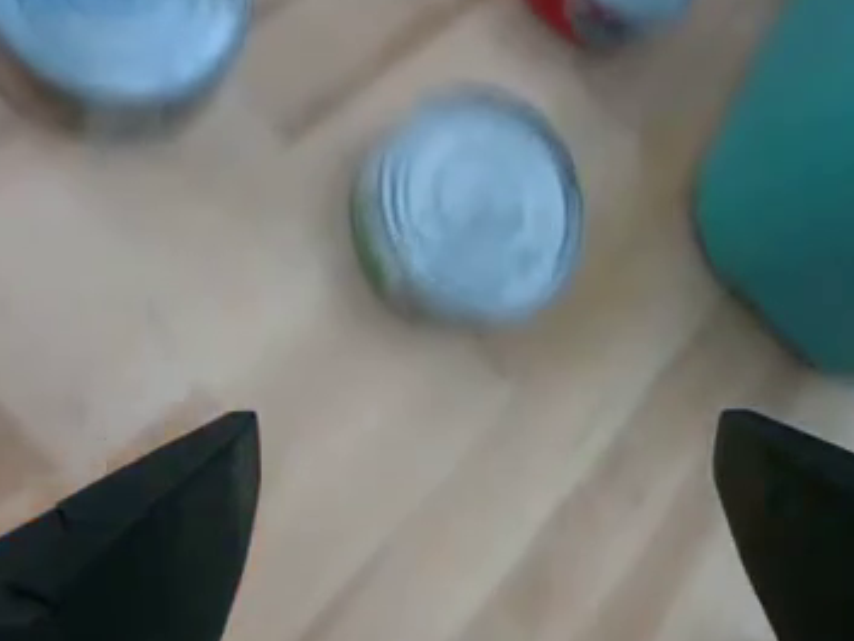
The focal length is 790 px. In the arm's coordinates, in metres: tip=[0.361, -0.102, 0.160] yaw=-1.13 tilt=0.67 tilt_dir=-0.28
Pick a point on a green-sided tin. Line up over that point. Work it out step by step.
Green-sided tin: at (470, 204)
Where the gripper would land: (214, 424)
Gap right in the picture ≈ 0.082 m
Gap up in the picture ≈ 0.078 m
Picture right, in the arm's axes = (cos(yaw), sin(yaw)) = (cos(-1.13), sin(-1.13)) = (0.427, -0.904)
Picture up, in the arm's axes = (-sin(yaw), cos(yaw)) = (0.904, 0.427)
Move = gap right × picture right + gap up × picture up = 0.082 × (0.427, -0.904) + 0.078 × (0.904, 0.427) = (0.106, -0.041) m
Target = tip + move = (0.361, -0.102) + (0.106, -0.041) = (0.467, -0.143) m
Distance to move = √(0.106² + (-0.041)²) = 0.114 m
Lined up before the move (within 0.02 m)? 0.114 ≥ 0.02, so no
